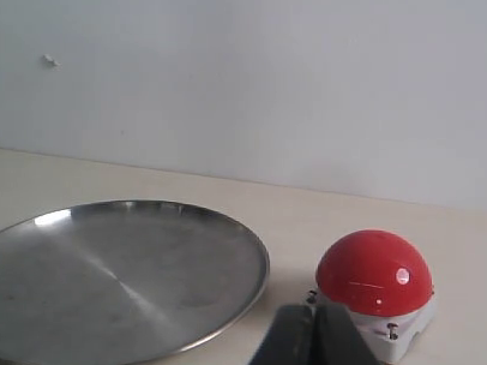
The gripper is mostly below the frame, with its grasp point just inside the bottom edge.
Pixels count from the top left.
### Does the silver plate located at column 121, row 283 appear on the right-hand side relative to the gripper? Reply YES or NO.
NO

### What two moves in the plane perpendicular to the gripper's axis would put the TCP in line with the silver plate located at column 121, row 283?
15.7 cm to the left, 18.0 cm down

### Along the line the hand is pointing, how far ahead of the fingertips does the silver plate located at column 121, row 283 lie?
34.4 cm

